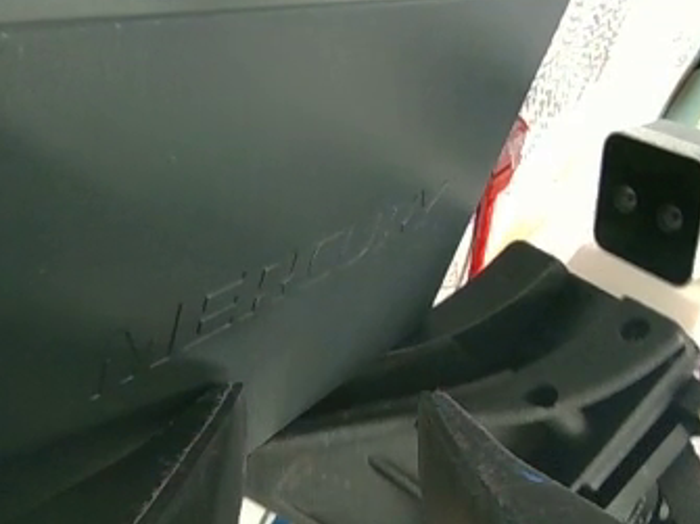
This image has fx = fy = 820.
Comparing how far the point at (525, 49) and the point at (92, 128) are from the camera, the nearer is the point at (92, 128).
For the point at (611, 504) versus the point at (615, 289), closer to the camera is the point at (611, 504).
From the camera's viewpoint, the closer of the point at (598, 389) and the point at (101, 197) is the point at (101, 197).
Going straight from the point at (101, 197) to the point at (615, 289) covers 200 millimetres.
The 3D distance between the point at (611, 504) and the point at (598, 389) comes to 33 millimetres.
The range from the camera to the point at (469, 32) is 156 millimetres.
